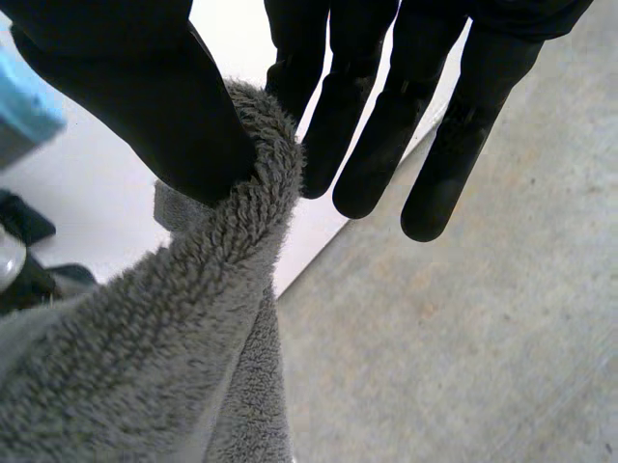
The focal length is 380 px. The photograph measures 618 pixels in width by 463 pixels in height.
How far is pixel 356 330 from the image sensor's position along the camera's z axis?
0.827 metres

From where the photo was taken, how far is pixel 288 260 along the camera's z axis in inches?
37.30

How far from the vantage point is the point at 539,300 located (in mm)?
651

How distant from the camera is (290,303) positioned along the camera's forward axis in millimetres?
972

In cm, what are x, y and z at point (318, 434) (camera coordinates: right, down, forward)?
(2.5, 41.8, 76.6)

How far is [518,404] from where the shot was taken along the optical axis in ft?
1.994

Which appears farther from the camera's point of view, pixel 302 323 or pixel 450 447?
pixel 302 323

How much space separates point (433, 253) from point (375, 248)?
142mm

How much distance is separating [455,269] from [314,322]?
34.4cm

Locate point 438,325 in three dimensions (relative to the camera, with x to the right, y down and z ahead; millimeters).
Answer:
(256, 187, 729)

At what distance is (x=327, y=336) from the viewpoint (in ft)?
2.834

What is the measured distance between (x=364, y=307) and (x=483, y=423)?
1.025ft

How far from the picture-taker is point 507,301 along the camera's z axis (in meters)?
0.678

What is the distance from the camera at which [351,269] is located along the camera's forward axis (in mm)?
912

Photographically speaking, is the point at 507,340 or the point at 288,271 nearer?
the point at 507,340

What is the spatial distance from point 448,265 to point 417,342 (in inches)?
6.59

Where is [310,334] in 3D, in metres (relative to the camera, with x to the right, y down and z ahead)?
(0.011, 0.248, 0.892)

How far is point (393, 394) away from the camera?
0.718 meters

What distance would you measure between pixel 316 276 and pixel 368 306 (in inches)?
6.91

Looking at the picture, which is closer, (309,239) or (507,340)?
(507,340)

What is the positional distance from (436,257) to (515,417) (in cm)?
31.6
